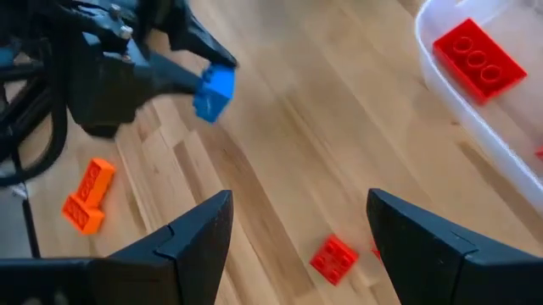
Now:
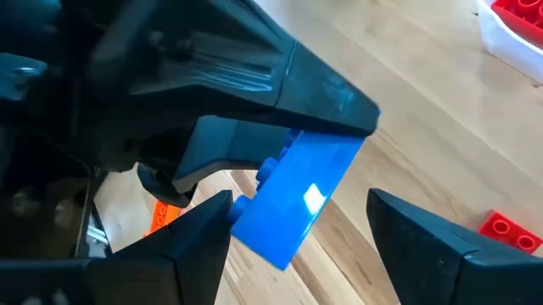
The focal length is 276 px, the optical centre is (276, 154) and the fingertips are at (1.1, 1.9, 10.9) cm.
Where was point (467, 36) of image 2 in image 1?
[410, 65]
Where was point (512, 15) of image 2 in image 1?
[446, 57]
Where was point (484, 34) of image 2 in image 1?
[421, 67]
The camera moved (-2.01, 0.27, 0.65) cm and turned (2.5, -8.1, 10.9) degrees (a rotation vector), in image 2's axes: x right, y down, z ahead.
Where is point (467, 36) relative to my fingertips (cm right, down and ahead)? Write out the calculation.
In image 1: (410, 65)
Lens distortion: small
Without the rotation = (410, 65) rotated by (-2.5, 8.1, -10.9) degrees = (439, 43)
Parallax in x = 439 − 467 = -28 px
Pixels from centre = 439 − 276 = 163 px
Depth = (focal length × move right − pixels from centre × move ahead) ÷ parallax = (276 × (-2.01) − 163 × 0.65) ÷ (-28) = (-554.76 − 105.95) ÷ (-28) = -660.71 ÷ (-28) = 23.6 cm
Right of the camera ≈ 16.5 cm
Down from the camera ≈ -10.2 cm
Offset = (right, down, depth) − fingertips = (16.5, -10.2, 23.6) − (1.1, 1.9, 10.9) = (15.4, -12.1, 12.7) cm
Would closing now pinch that exact spot? no
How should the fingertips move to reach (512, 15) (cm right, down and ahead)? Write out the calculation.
In image 1: (446, 57)
Lens distortion: small
Without the rotation = (446, 57) rotated by (-2.5, 8.1, -10.9) degrees = (478, 25)
Parallax in x = 478 − 512 = -34 px
Pixels from centre = 478 − 276 = 202 px
Depth = (focal length × move right − pixels from centre × move ahead) ÷ parallax = (276 × (-2.01) − 202 × 0.65) ÷ (-34) = (-554.76 − 131.3) ÷ (-34) = -686.06 ÷ (-34) = 20.2 cm
Right of the camera ≈ 17.5 cm
Down from the camera ≈ -10.3 cm
Offset = (right, down, depth) − fingertips = (17.5, -10.3, 20.2) − (1.1, 1.9, 10.9) = (16.4, -12.2, 9.3) cm
Would closing now pinch that exact spot? no
